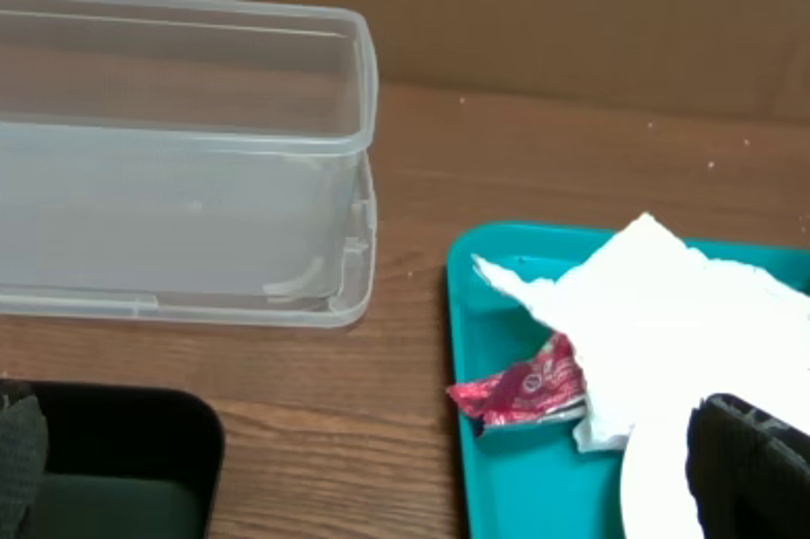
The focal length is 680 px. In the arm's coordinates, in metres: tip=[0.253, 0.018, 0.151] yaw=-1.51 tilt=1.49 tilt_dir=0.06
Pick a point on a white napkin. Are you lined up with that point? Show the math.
White napkin: at (675, 321)
Going straight down, the gripper lands: below the picture
Error right in the picture ≈ 0.164 m
Error up in the picture ≈ 0.188 m
Picture right, in the arm's axes = (cos(yaw), sin(yaw)) = (cos(-1.51), sin(-1.51)) = (0.061, -0.998)
Picture up, in the arm's axes = (-sin(yaw), cos(yaw)) = (0.998, 0.061)
Move = error right × picture right + error up × picture up = 0.164 × (0.061, -0.998) + 0.188 × (0.998, 0.061) = (0.198, -0.152) m
Goal = tip + move = (0.253, 0.018) + (0.198, -0.152) = (0.451, -0.134) m
Length of the move = √(0.198² + (-0.152)²) = 0.250 m
Lined up (within 0.02 m)? 0.250 ≥ 0.02, so no
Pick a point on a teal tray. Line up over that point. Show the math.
Teal tray: at (542, 490)
Going straight down, the gripper lands: below the picture
Error right in the picture ≈ 0.083 m
Error up in the picture ≈ 0.104 m
Picture right, in the arm's axes = (cos(yaw), sin(yaw)) = (cos(-1.51), sin(-1.51)) = (0.061, -0.998)
Picture up, in the arm's axes = (-sin(yaw), cos(yaw)) = (0.998, 0.061)
Move = error right × picture right + error up × picture up = 0.083 × (0.061, -0.998) + 0.104 × (0.998, 0.061) = (0.109, -0.076) m
Goal = tip + move = (0.253, 0.018) + (0.109, -0.076) = (0.362, -0.058) m
Length of the move = √(0.109² + (-0.076)²) = 0.133 m
Lined up before moving (within 0.02 m)? 0.133 ≥ 0.02, so no
